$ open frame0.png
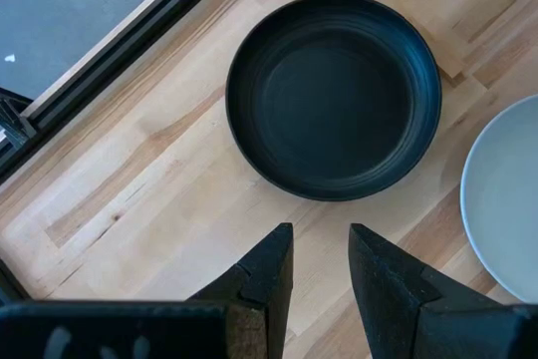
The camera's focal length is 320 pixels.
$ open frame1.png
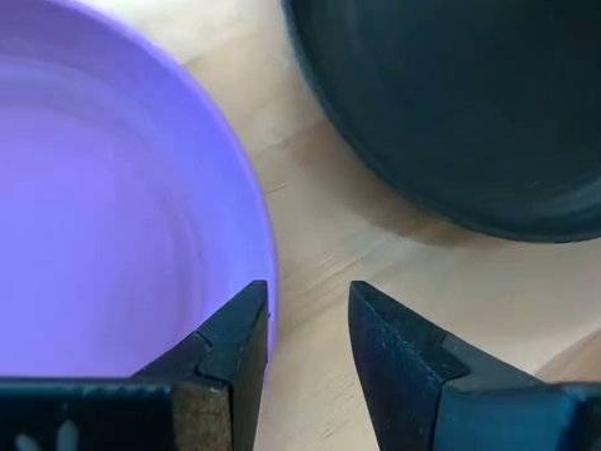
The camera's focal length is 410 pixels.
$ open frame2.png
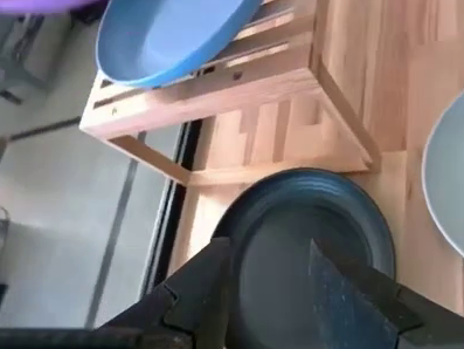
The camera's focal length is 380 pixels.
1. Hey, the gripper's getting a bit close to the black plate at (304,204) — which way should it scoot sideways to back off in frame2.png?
left
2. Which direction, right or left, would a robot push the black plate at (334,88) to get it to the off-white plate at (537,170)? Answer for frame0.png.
right
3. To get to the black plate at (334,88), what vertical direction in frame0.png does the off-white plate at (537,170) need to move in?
up
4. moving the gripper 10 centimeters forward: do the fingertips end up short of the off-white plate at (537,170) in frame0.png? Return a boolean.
true
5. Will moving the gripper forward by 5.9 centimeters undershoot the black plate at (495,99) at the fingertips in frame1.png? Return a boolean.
true
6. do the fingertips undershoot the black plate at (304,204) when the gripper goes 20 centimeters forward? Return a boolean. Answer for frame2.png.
true
